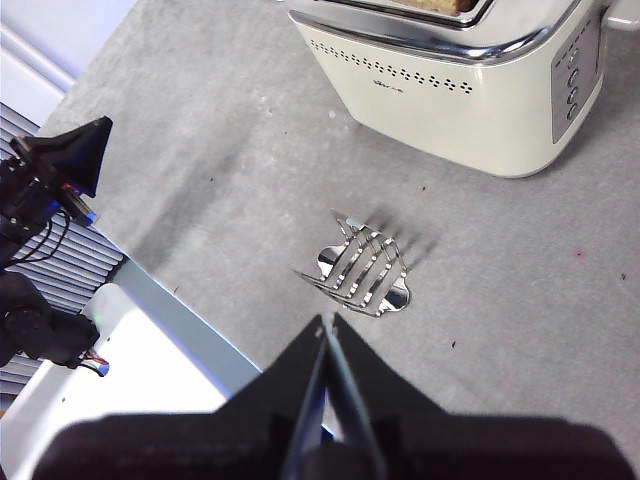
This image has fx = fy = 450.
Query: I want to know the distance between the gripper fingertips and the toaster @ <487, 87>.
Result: 257 mm.
